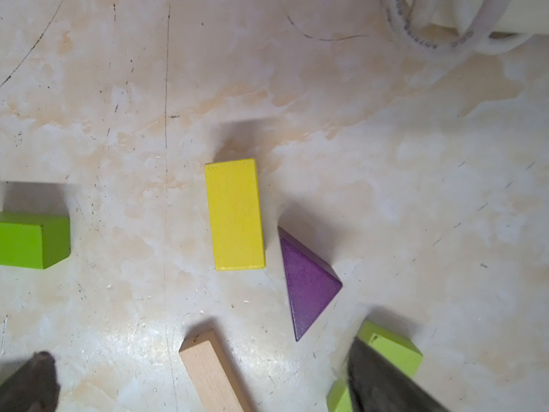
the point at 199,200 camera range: 20.1 centimeters
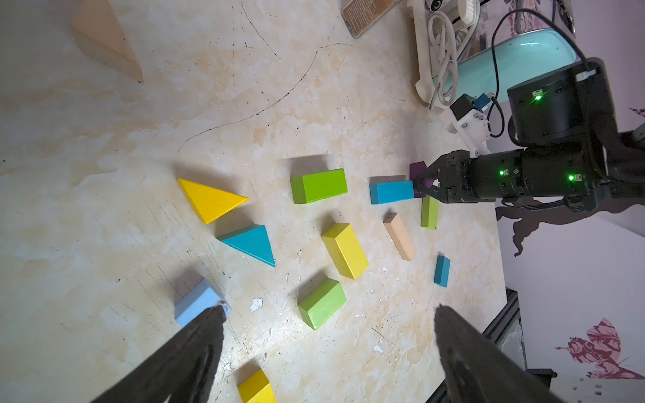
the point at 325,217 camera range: 29.2 centimeters
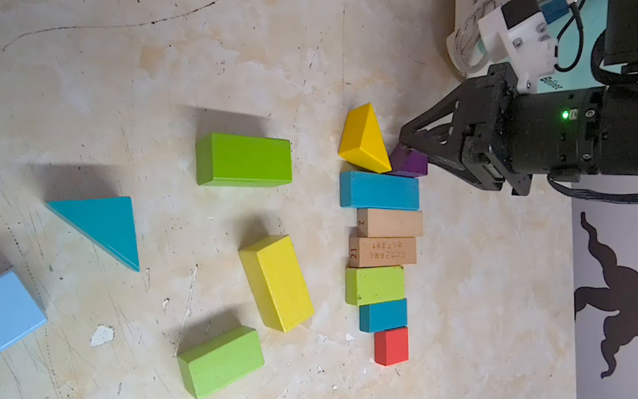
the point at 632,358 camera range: 62.7 centimeters
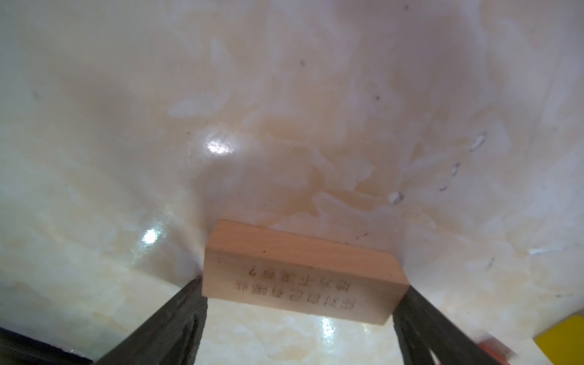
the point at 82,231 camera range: 8.3 centimeters
